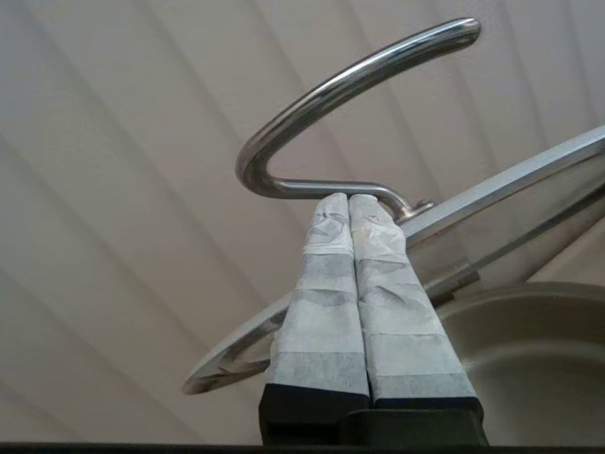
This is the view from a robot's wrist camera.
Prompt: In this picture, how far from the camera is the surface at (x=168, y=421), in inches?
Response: 17.4

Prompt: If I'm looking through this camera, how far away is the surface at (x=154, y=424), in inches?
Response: 17.2

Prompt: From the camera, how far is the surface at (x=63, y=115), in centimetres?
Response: 33.3

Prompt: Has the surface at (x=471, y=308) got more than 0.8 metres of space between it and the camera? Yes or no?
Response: No

